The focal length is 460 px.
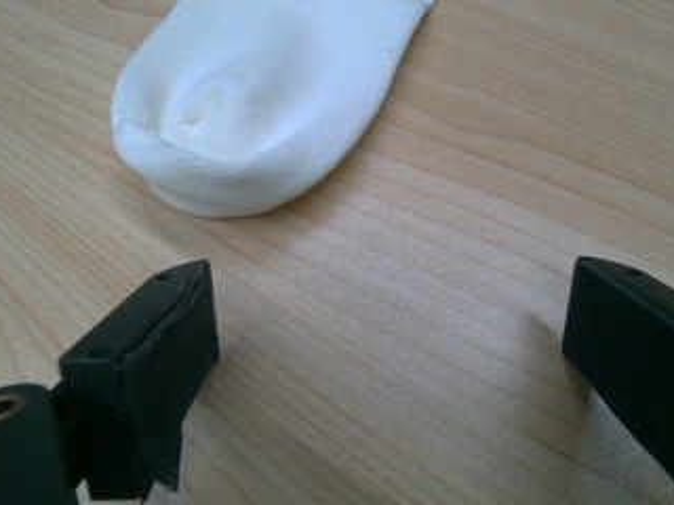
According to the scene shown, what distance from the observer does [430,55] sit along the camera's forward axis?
0.493 ft

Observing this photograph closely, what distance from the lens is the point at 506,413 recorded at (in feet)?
0.309

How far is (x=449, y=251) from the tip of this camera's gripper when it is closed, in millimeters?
17

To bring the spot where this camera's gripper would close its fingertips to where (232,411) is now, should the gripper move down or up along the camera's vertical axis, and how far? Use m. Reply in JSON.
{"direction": "down", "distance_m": 0.027}

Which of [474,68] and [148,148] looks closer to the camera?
[148,148]

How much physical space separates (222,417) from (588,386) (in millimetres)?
78

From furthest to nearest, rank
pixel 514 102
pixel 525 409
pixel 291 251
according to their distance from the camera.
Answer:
pixel 514 102 > pixel 291 251 > pixel 525 409

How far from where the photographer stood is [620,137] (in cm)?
13.0

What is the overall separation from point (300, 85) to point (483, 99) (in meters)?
0.056

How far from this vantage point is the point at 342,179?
4.94 inches

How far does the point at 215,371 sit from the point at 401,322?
43mm

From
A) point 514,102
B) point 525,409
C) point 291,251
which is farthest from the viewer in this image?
point 514,102

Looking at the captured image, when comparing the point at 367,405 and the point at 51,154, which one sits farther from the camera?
the point at 51,154

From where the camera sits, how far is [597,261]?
0.081 meters

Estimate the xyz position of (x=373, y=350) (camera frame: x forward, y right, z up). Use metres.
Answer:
(0.102, 0.008, -0.022)

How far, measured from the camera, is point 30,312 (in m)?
0.109

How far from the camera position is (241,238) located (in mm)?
117

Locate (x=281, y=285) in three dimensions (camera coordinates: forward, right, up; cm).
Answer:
(11.1, -1.3, -0.8)

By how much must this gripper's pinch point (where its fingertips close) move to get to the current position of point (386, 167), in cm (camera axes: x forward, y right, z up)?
(1.5, 0.1, 3.0)

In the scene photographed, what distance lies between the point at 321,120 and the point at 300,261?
4.2cm

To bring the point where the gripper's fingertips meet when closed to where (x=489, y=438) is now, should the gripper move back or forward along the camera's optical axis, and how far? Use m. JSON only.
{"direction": "back", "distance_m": 0.020}

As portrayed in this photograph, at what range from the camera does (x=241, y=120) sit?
5.06 inches

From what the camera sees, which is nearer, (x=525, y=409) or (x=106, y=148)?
(x=525, y=409)

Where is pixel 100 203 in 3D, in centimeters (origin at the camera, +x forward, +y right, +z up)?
(12.4, -6.3, 1.3)

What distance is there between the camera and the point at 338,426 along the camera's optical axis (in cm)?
9.4

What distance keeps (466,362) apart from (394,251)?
0.104ft

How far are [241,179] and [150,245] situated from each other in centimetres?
2.9
